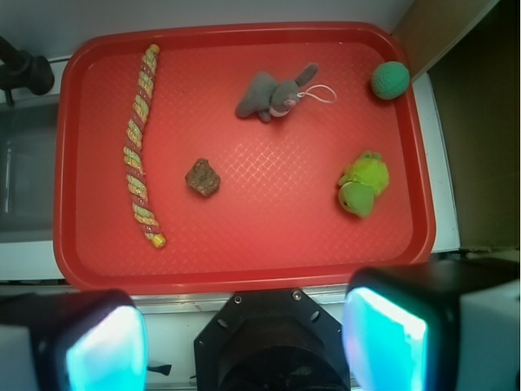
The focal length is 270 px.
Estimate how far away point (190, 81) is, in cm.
30.5
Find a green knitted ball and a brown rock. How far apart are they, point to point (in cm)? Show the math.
Green knitted ball: pixel (389, 81), depth ≈ 29.0 cm
Brown rock: pixel (202, 176), depth ≈ 26.8 cm
Difference in the image plane ≈ 23.1 cm
Depth difference = 29.0 - 26.8 = 2.2 cm
Distance = √(difference in the image plane² + depth difference²) = √(23.1² + 2.2²) = 23.2 cm
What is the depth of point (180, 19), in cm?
29.0
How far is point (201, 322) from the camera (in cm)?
27.6
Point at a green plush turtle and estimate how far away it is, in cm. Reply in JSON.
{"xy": [361, 185], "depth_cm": 26.2}
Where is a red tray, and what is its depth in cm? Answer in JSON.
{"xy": [243, 273], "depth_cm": 27.6}
